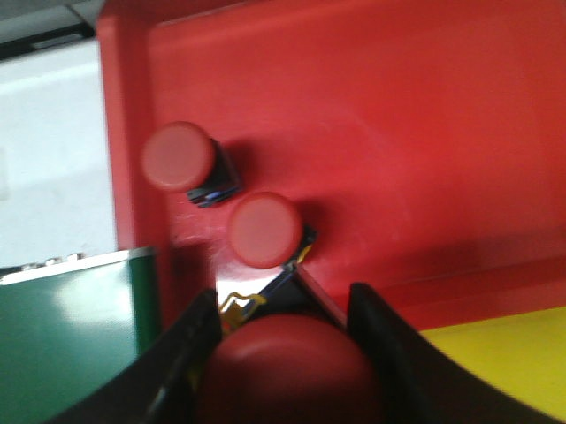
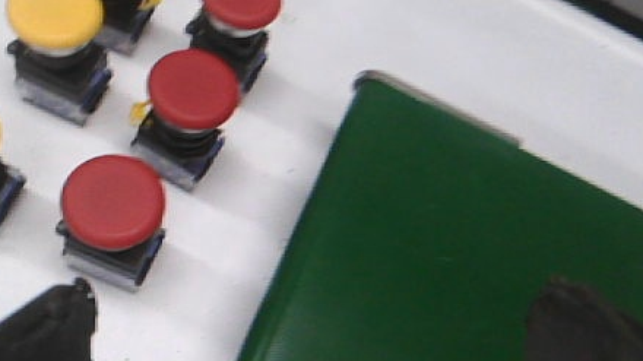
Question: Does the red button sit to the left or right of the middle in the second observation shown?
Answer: left

